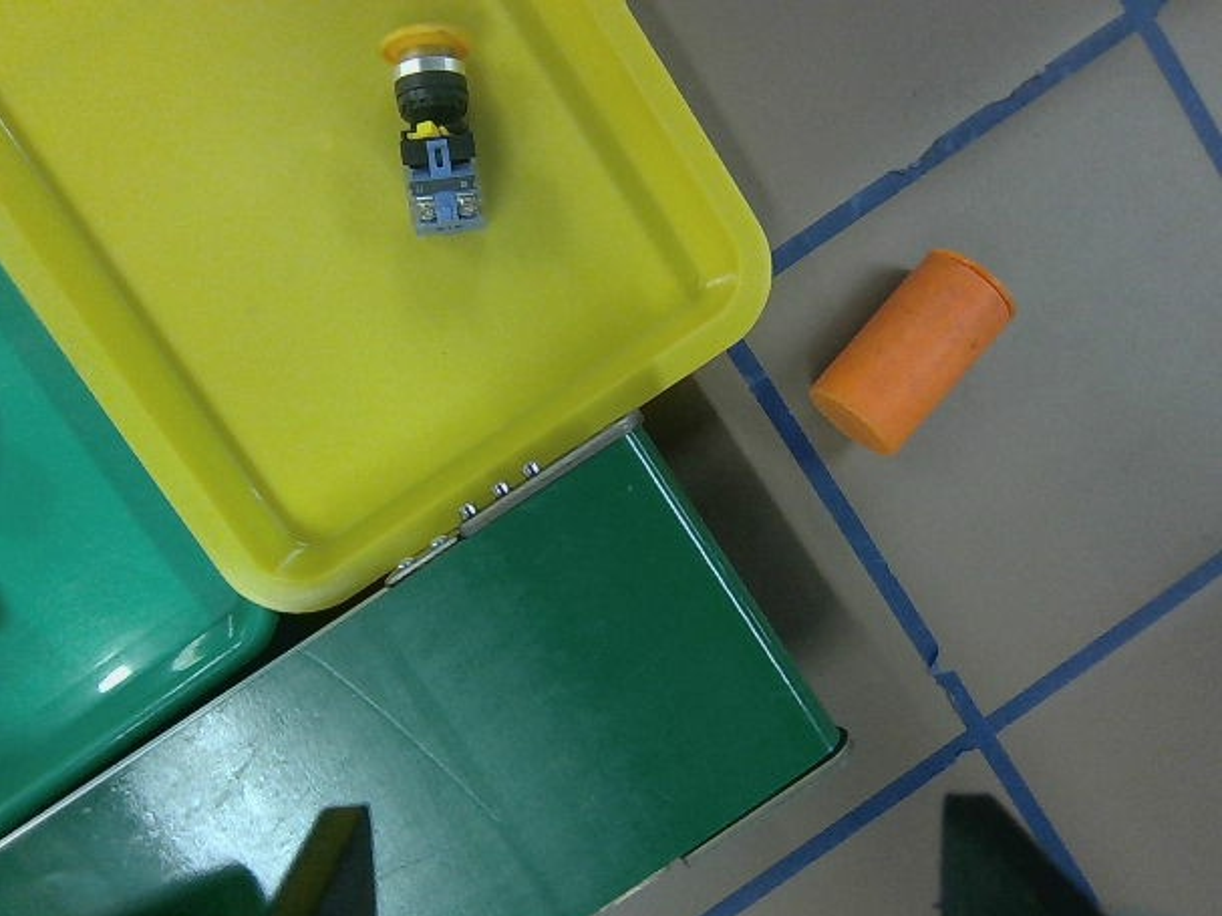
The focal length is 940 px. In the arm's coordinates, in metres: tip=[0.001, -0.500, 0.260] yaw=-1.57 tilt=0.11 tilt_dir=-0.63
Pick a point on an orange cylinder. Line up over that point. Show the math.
Orange cylinder: at (937, 323)
Going straight down, the gripper lands at: (581, 628)
Gap right in the picture: about 0.152 m
Gap up in the picture: about 0.117 m
Picture right, in the arm's axes = (cos(yaw), sin(yaw)) = (cos(-1.57), sin(-1.57)) = (0.001, -1.000)
Picture up, in the arm's axes = (-sin(yaw), cos(yaw)) = (1.000, 0.001)
Move = gap right * picture right + gap up * picture up = 0.152 * (0.001, -1.000) + 0.117 * (1.000, 0.001) = (0.117, -0.152) m
New position = tip + move = (0.001, -0.500) + (0.117, -0.152) = (0.118, -0.652) m
Distance to move = sqrt(0.117^2 + (-0.152)^2) = 0.192 m
Lined up to begin with (within 0.02 m)? 0.192 >= 0.02, so no
